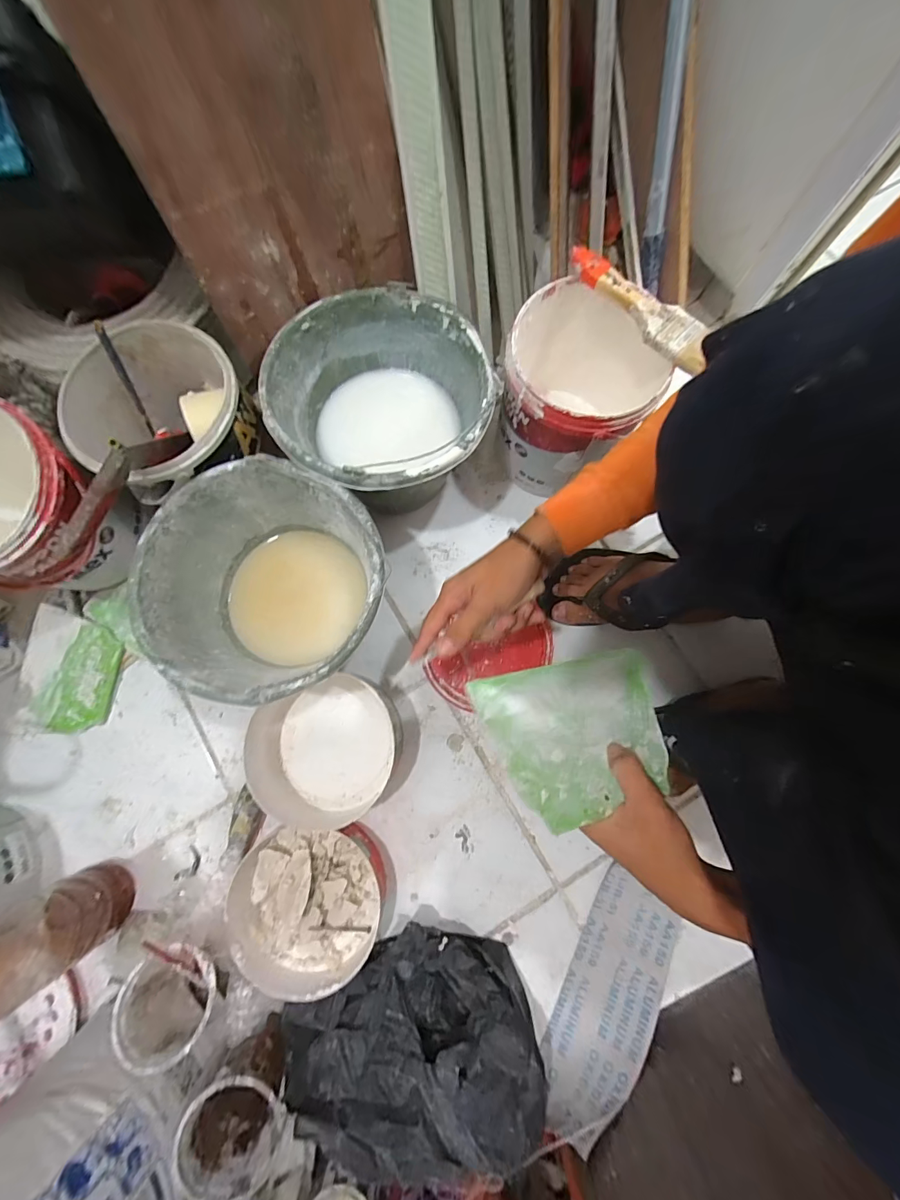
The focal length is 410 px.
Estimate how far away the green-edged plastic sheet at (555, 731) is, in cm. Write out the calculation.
Endpoints: (486, 748), (653, 702)
Actual size: about 14.7 cm
Size in pixels = sqrt((653 - 486)^2 + (748 - 702)^2) = 173 px
Depth = focal length * actual size / size in pixels = 410 * 14.7 / 173 = 34.8 cm
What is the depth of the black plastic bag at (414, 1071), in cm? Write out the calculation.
Endpoints: (414, 922), (414, 1188)
Actual size: about 28.5 cm
Size in pixels = 1188 - 922 = 266 px
Depth = focal length * actual size / size in pixels = 410 * 28.5 / 266 = 43.9 cm
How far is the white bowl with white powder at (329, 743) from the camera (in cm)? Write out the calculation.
Endpoints: (335, 674), (335, 829)
Actual size: about 19.4 cm
Size in pixels = 829 - 674 = 155 px
Depth = focal length * actual size / size in pixels = 410 * 19.4 / 155 = 51.3 cm
